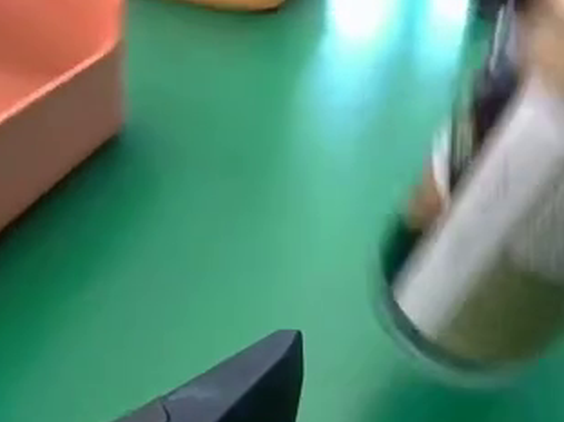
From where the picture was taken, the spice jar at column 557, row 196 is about 10.0 centimetres away.
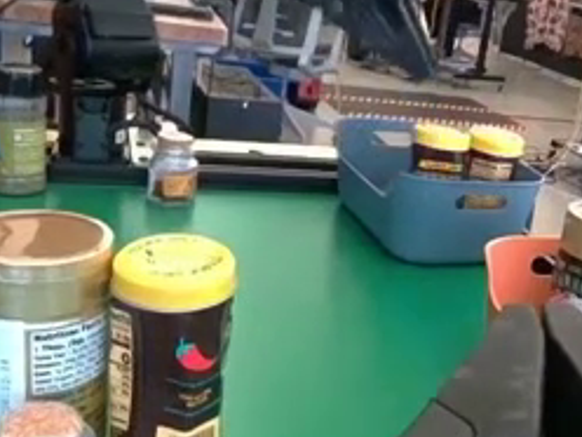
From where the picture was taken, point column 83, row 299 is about 33.5 centimetres away.
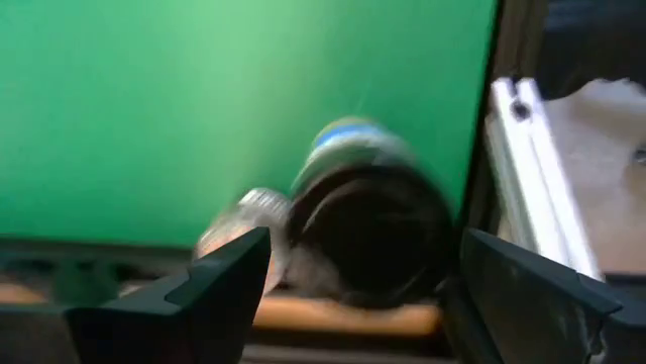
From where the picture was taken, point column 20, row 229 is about 20.4 centimetres away.
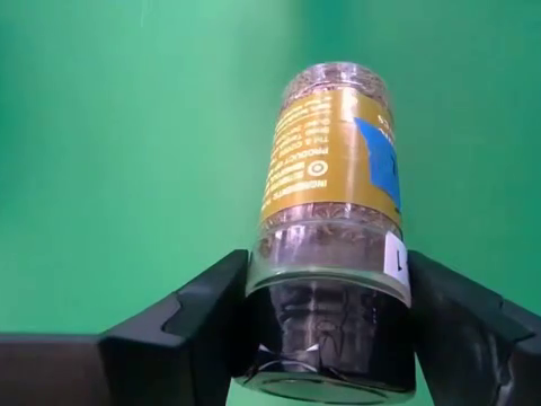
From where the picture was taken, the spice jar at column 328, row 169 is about 9.6 centimetres away.
